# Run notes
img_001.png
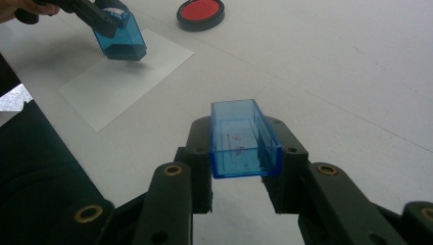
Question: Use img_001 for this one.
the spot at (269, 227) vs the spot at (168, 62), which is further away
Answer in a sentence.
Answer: The spot at (168, 62) is farther.

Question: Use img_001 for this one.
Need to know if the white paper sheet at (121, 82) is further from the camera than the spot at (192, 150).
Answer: yes

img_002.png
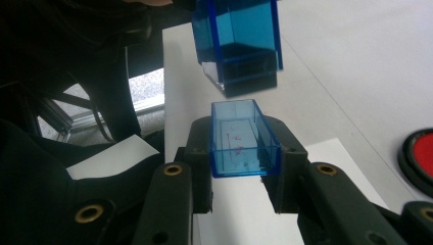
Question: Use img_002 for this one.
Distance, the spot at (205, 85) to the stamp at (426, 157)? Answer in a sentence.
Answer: That's roughly 240 millimetres.

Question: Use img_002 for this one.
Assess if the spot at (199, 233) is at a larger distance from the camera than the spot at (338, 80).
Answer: no

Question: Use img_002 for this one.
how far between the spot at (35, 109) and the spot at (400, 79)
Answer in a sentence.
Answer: I'd say 1469 millimetres.

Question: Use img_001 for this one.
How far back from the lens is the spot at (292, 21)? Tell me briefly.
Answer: Roughly 285 millimetres.

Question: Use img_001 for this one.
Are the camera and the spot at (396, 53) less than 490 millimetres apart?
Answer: yes

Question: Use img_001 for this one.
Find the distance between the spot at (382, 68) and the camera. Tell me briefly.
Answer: Around 221 millimetres.

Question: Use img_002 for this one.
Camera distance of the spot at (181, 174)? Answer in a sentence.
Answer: It's roughly 69 millimetres from the lens.

